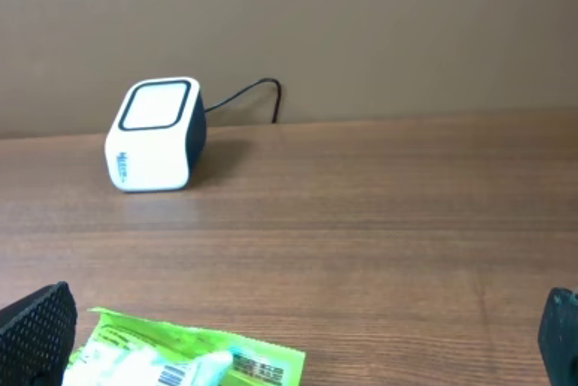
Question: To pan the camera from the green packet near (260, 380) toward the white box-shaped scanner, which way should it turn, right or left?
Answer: left

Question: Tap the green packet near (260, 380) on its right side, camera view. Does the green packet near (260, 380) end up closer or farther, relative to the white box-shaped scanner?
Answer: closer

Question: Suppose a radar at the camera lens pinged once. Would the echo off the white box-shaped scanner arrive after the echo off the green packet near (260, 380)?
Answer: yes

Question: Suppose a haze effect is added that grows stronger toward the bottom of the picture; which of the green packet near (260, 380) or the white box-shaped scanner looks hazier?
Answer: the green packet

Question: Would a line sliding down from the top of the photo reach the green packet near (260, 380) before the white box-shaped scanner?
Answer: no

